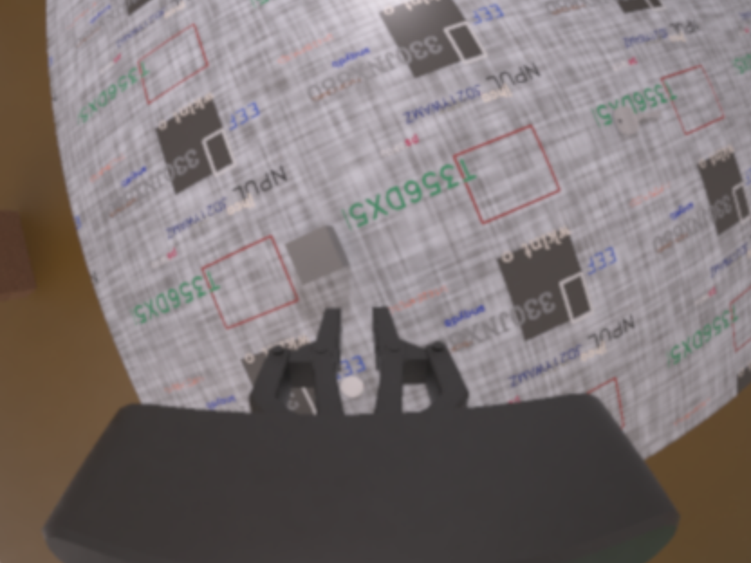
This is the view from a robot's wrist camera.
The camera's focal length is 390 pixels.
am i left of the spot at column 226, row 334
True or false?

False

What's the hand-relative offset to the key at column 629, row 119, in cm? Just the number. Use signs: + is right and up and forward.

+22.6, +10.4, +12.6

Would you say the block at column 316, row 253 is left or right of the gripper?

left

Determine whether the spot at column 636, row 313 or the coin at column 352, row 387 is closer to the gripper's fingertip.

coin at column 352, row 387

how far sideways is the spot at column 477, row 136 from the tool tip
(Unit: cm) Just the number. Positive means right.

+9.2

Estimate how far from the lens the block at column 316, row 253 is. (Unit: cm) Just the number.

26.1

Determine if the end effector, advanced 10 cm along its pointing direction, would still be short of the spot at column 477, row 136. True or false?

True

